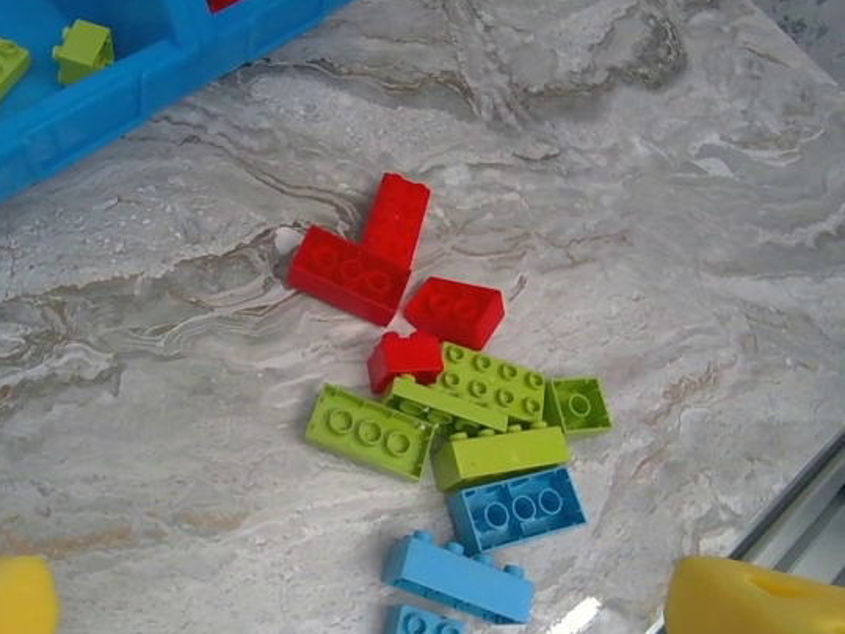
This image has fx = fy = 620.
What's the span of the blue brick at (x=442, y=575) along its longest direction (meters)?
It measures roughly 0.068 meters.
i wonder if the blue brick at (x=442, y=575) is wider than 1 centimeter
yes
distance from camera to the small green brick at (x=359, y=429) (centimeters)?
The camera is 31.9 centimeters from the small green brick at (x=359, y=429).
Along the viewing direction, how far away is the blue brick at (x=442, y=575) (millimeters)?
I'd estimate 279 millimeters.
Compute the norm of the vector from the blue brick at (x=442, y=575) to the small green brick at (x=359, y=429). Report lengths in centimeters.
That's roughly 8.2 centimeters.
